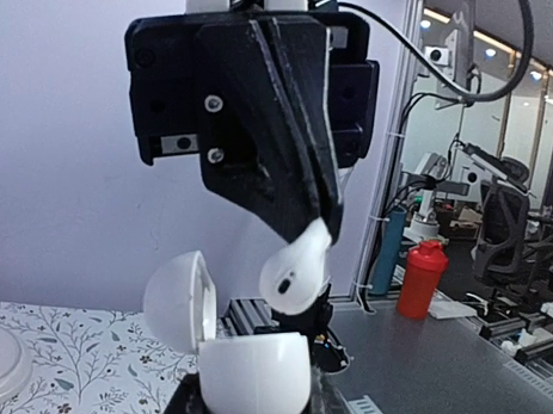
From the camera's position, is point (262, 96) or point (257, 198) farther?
point (257, 198)

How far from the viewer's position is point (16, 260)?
0.64m

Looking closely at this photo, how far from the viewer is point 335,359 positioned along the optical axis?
64.9cm

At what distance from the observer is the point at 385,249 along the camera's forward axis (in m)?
0.89

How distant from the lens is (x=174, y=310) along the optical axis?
89 millimetres

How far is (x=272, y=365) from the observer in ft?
0.24

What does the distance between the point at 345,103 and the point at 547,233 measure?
10.933 ft

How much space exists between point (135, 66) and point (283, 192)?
0.259ft

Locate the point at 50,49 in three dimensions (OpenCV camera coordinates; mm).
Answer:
(-377, -261, 573)

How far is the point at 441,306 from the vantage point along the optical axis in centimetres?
91.7

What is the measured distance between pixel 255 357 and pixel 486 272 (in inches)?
109.23

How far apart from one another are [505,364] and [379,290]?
340mm

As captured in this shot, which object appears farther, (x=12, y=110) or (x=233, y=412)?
(x=12, y=110)

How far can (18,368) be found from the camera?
43.0 cm

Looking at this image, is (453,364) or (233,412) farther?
(453,364)

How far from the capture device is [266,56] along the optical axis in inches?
4.72

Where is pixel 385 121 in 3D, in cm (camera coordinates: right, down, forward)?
(22.8, -17.7, 81.9)

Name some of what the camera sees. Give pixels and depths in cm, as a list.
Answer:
- charging case [256,387]: 7.3 cm
- lid [178,302]: 9.0 cm
